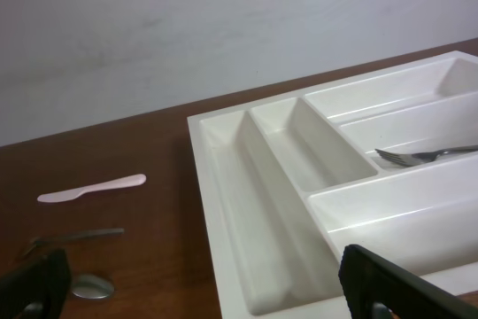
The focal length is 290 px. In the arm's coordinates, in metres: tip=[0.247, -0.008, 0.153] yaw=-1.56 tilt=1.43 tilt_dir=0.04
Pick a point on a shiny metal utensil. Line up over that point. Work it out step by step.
Shiny metal utensil: pixel (407, 159)
Where the gripper would land: below the image
Offset right in the image ≈ 0.212 m
Offset up in the image ≈ 0.222 m
Image right, in the arm's axes = (cos(yaw), sin(yaw)) = (cos(-1.56), sin(-1.56)) = (0.011, -1.000)
Image up, in the arm's axes = (-sin(yaw), cos(yaw)) = (1.000, 0.011)
Move = offset right × image right + offset up × image up = 0.212 × (0.011, -1.000) + 0.222 × (1.000, 0.011) = (0.224, -0.210) m
Target = tip + move = (0.247, -0.008) + (0.224, -0.210) = (0.471, -0.218) m
Distance to move = √(0.224² + (-0.210)²) = 0.307 m
Already lined up (within 0.02 m)? 0.307 ≥ 0.02, so no
